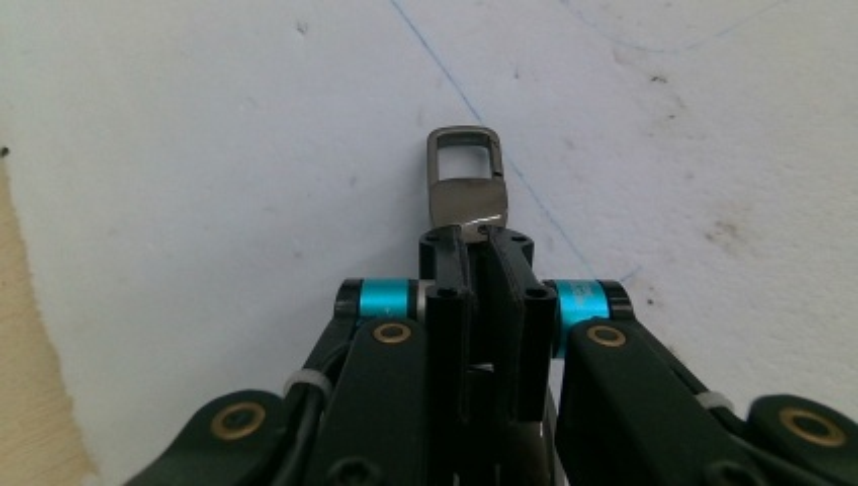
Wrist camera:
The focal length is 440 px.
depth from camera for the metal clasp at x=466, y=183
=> 102 mm
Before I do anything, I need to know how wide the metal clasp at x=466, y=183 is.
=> 17 mm
